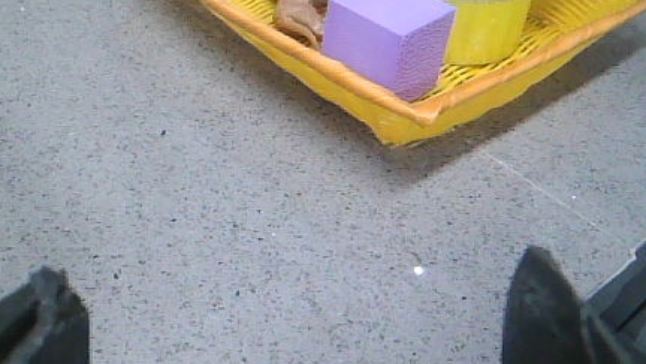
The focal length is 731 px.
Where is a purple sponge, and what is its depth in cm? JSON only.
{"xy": [387, 33], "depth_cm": 43.9}
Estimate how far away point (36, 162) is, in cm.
43.2
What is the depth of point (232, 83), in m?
0.505
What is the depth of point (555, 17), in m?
0.588
